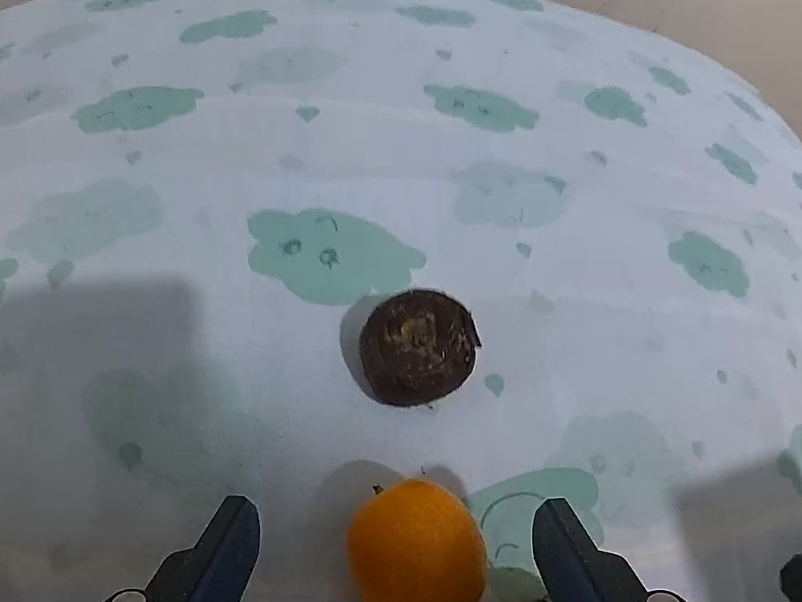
In the robot's view, is the wrinkled dark fruit at (420,340) narrower than 16 millimetres? (yes/no)
No.
Direction in the image for moving the wrinkled dark fruit at (420,340) to the large orange at (415,546)? Answer up or down.
down
